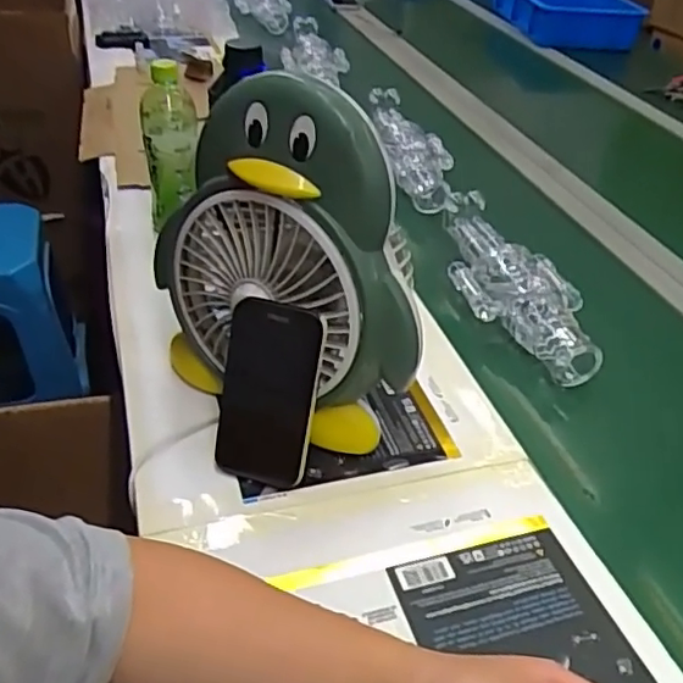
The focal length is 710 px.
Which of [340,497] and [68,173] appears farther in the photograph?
[68,173]

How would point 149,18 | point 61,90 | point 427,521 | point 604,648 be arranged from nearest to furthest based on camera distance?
1. point 604,648
2. point 427,521
3. point 61,90
4. point 149,18

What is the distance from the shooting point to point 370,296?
21.76 inches

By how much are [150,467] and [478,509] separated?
27.3 centimetres

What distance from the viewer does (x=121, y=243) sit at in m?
1.03

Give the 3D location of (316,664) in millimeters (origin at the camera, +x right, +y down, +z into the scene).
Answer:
(-15, 188, 412)

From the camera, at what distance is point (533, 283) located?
77.7 centimetres

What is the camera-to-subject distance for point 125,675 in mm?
427

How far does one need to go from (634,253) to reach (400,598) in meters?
0.67

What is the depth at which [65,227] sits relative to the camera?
1.60m

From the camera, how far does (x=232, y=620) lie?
16.64 inches

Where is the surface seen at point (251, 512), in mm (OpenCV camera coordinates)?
(-71, 137, 563)

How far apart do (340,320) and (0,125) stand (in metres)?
1.25

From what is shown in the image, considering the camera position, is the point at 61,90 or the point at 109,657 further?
the point at 61,90

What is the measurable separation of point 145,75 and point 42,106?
278 millimetres

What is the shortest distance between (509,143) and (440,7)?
1.11 meters

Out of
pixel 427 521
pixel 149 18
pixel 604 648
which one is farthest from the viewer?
pixel 149 18

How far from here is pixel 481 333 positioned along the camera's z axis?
79.7 cm

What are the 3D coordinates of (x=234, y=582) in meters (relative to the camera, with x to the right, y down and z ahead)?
(-0.067, 0.152, 0.444)

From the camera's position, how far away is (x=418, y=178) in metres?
1.01

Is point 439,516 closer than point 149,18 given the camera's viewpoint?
Yes

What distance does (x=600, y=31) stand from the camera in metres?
1.73

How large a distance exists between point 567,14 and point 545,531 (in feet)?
5.12
